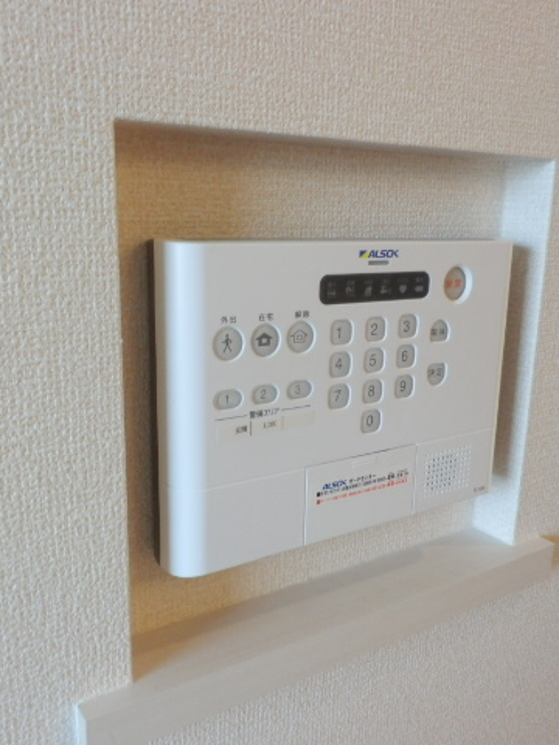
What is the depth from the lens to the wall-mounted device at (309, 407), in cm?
37.9
